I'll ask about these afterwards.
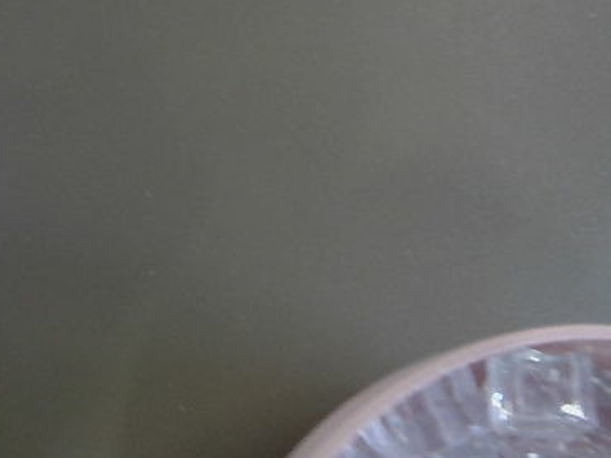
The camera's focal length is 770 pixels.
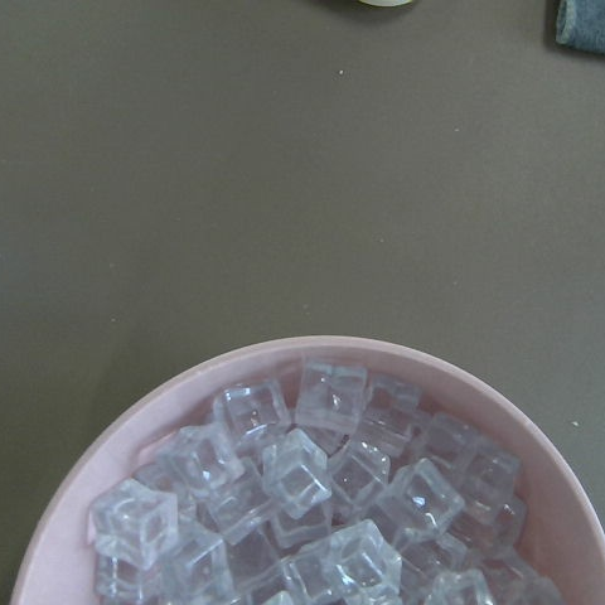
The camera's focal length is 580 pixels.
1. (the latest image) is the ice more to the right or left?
Left.
